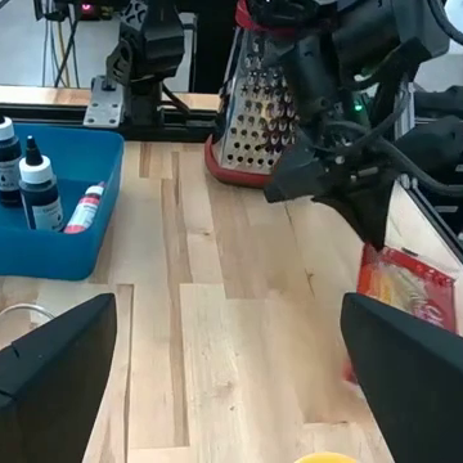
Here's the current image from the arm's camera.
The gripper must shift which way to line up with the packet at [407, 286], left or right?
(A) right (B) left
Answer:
(A) right
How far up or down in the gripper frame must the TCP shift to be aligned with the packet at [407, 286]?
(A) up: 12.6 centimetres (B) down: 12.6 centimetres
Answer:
(B) down: 12.6 centimetres
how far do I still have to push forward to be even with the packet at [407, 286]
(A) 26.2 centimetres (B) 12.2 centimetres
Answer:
(A) 26.2 centimetres
